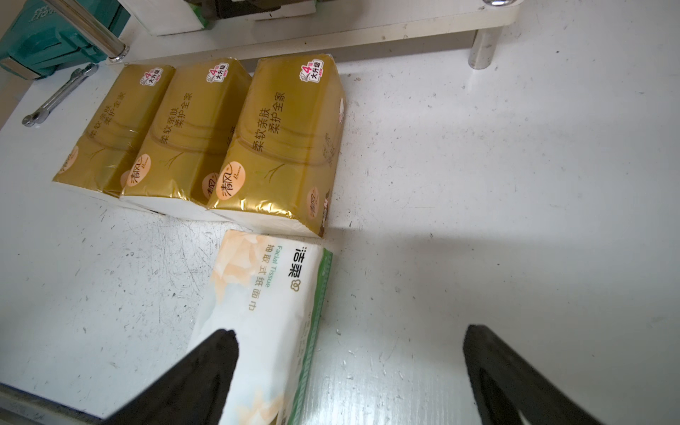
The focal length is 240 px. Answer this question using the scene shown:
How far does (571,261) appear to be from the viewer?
194 mm

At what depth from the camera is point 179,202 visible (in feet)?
0.73

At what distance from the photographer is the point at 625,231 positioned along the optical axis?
0.633 ft

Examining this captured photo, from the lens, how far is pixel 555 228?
20.4 cm

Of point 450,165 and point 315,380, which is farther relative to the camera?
point 450,165

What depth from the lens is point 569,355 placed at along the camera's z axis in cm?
17.5

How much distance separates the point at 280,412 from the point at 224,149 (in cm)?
21.8

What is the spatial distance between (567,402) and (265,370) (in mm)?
164

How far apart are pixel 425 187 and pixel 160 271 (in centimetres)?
30.8

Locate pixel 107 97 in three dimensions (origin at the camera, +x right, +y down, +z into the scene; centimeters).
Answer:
(-27.7, -12.0, 27.7)

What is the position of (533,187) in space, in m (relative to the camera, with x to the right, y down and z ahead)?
(0.173, -0.018, 0.219)

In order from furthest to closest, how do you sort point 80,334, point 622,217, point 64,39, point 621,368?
1. point 64,39
2. point 80,334
3. point 622,217
4. point 621,368

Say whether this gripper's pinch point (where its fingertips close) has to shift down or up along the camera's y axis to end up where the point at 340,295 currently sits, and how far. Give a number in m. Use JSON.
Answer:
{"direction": "down", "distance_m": 0.026}

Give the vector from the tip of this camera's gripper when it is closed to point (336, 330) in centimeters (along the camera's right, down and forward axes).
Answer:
(-0.8, 5.2, 11.9)

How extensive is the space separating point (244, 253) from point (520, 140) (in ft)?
0.91

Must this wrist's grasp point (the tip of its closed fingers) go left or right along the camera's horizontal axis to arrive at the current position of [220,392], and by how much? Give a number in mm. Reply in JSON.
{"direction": "left", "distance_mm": 47}

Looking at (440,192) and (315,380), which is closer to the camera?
(315,380)

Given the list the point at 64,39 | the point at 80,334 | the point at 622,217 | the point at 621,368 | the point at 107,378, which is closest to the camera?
the point at 621,368

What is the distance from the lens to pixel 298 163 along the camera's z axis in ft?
0.65

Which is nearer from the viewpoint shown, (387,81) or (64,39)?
(387,81)

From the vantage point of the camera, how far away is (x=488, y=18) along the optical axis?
21.5cm

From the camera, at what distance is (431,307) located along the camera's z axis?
0.20 meters

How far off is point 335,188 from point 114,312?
11.11 inches

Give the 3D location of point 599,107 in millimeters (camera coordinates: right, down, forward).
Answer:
(247, -92, 230)

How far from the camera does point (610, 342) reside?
6.79 inches

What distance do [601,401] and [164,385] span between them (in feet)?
0.85

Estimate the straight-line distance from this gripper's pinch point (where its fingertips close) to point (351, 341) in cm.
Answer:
12.7
